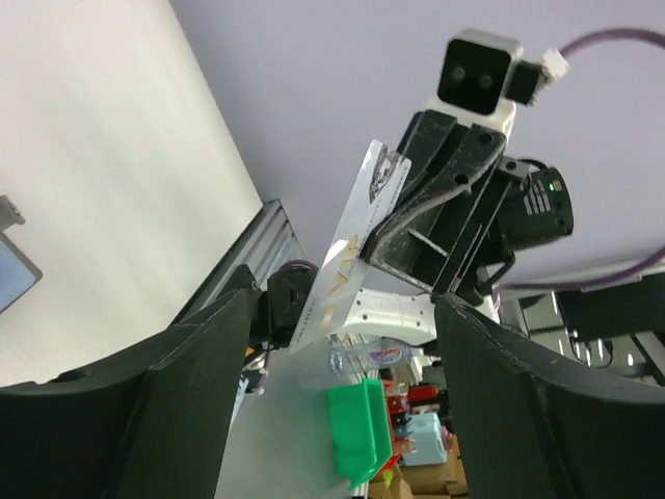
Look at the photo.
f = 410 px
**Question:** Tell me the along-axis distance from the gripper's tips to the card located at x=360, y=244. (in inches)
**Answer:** 1 in

